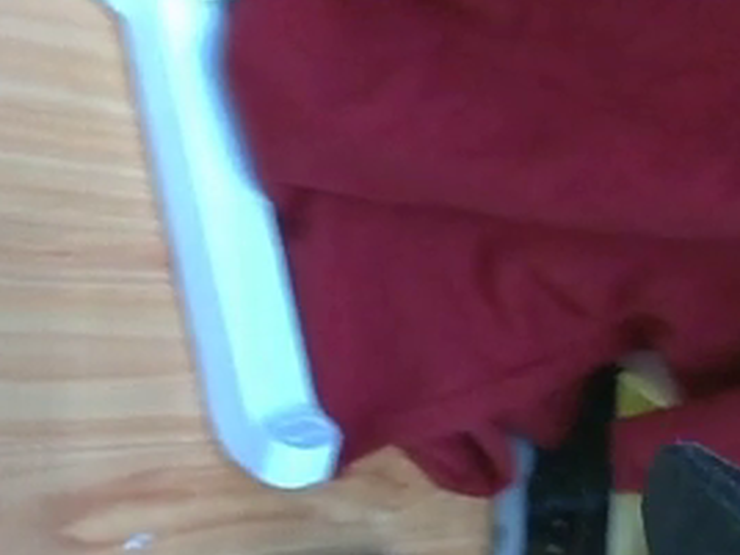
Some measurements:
Point (89,128) has a depth from the camera of thirty-seven centimetres.
The segment joining point (161,379) and point (89,128) has a length of eight centimetres.
The distance between the lens and point (396,15) is forty-one centimetres.
Point (586,122) and point (37,4) sit about seventeen centimetres from each other.
